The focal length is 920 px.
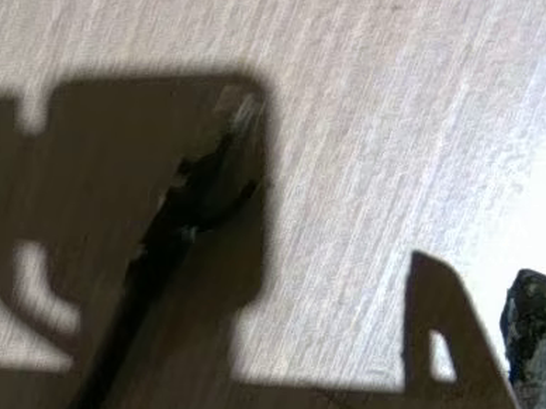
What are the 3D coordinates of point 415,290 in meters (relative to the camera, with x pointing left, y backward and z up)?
(-0.026, -0.179, -0.016)

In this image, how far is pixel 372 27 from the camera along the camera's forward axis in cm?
18.2

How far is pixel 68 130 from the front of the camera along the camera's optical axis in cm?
19.3

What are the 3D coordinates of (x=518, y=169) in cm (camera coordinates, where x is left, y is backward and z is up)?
(-4.2, -17.7, 0.5)

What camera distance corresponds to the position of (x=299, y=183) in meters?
0.184

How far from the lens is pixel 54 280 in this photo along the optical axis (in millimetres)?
192

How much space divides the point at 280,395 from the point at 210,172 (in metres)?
0.047

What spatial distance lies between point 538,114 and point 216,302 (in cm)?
6.7

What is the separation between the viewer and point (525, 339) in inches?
4.85

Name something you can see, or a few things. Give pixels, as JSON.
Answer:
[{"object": "ethernet cable", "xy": [82, 406]}]

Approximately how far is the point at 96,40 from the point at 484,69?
0.075m

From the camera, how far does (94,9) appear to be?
0.192 meters

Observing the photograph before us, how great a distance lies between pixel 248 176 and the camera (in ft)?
0.609

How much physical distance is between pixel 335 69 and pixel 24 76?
0.214 ft

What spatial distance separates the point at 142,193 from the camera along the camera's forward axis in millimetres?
189
